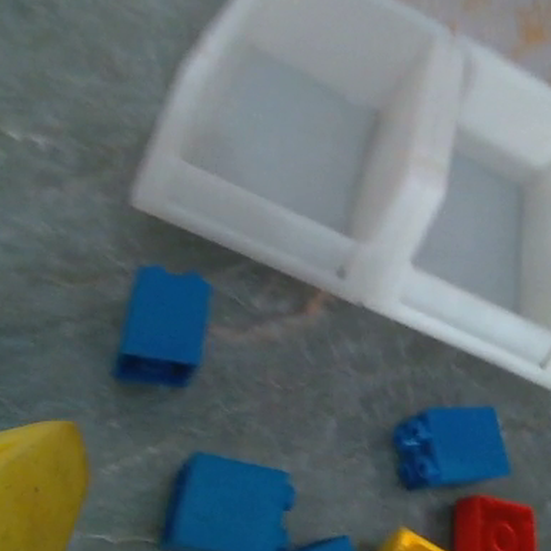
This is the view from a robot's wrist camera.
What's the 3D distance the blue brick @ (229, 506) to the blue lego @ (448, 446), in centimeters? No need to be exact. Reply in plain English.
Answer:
10 centimetres
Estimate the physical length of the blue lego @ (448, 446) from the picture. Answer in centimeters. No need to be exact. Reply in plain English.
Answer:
That's around 5 centimetres.
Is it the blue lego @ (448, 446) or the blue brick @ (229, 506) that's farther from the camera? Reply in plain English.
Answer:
I think the blue lego.
